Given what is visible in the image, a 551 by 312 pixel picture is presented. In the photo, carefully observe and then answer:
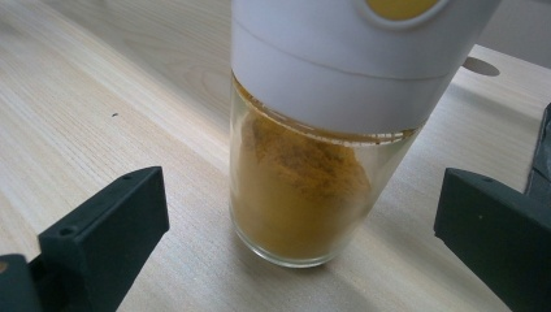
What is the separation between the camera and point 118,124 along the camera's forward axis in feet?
0.495

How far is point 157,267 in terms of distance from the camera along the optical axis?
10.3 cm

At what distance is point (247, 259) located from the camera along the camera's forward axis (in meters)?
0.109

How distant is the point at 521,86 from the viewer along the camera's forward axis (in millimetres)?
247

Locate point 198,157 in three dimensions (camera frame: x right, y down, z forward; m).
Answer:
(-0.038, 0.001, 0.141)

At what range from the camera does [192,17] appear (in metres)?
0.261

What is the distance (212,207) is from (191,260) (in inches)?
0.96

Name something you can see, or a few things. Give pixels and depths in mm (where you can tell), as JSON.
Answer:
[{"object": "spice jar", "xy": [312, 181], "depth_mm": 75}, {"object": "heavy white cap", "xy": [351, 59]}]

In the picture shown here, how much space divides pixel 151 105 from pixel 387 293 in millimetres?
152

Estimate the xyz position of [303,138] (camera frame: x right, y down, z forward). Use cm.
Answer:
(0.7, -0.4, 6.7)

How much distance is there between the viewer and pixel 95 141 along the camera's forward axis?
0.461ft

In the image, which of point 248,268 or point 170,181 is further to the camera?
point 170,181

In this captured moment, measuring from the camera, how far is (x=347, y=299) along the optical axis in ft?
0.340

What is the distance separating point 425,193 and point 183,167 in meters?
0.123

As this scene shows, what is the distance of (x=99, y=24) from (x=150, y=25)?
0.038 metres

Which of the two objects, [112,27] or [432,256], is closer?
[432,256]

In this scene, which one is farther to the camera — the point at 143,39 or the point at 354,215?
the point at 143,39

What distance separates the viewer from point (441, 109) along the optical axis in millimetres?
203
